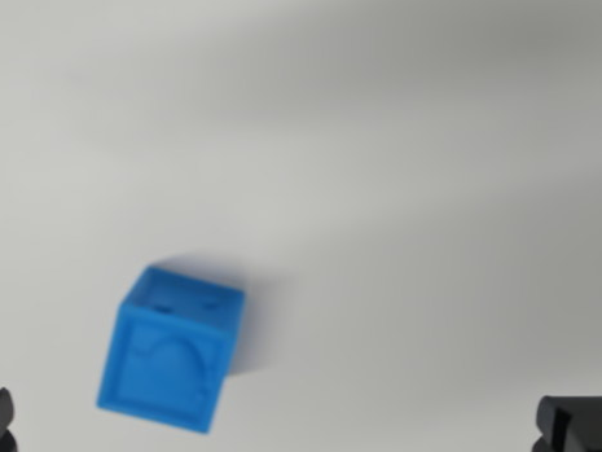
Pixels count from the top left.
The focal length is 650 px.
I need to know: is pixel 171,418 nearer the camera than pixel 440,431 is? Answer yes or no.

yes

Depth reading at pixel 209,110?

31.6 centimeters

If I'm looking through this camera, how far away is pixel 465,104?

31.5 centimeters

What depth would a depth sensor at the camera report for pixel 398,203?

32.8 centimeters

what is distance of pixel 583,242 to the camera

33.3 centimeters

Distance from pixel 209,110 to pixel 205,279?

8.7 centimeters

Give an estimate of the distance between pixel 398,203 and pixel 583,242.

9.5 centimeters

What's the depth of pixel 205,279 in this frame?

34.0 centimeters

